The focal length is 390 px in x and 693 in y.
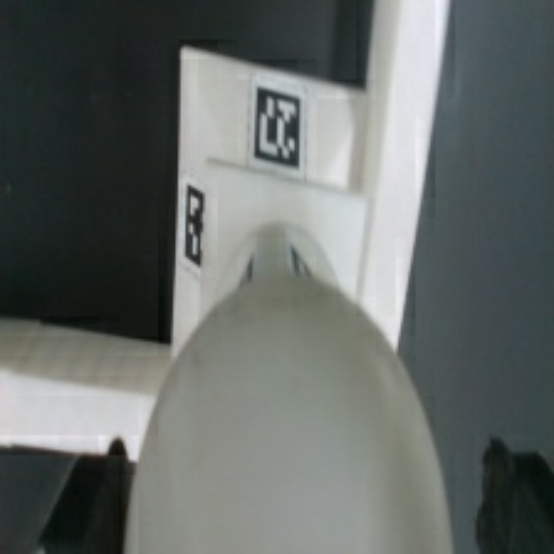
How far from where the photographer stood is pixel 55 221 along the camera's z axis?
187 mm

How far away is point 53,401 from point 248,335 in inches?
5.56

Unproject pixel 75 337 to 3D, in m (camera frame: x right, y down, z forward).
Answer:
(-0.101, 0.018, 0.194)

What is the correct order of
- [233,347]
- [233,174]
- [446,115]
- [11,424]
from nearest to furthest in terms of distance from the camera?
[233,347]
[233,174]
[11,424]
[446,115]

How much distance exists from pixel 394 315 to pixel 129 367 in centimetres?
12.7

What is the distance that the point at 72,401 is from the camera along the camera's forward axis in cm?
17.3

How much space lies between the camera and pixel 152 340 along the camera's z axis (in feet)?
0.67

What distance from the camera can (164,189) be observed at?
190 millimetres

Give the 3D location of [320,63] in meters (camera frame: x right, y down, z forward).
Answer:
(0.019, -0.056, 0.187)

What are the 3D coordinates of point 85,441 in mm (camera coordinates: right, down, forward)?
(-88, 43, 176)

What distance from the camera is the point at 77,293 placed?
0.640ft

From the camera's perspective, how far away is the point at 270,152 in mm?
169

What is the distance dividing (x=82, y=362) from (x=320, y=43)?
0.14m

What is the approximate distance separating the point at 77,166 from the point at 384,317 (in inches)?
5.90

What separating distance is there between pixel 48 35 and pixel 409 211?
0.542ft

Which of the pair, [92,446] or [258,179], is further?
[92,446]

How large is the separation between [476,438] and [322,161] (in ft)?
0.48

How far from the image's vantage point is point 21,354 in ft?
0.58

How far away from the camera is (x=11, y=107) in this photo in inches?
6.90

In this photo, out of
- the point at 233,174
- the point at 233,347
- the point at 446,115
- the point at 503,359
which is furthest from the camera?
the point at 503,359

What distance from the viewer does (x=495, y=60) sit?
19.6 centimetres

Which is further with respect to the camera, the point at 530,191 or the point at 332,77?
the point at 530,191
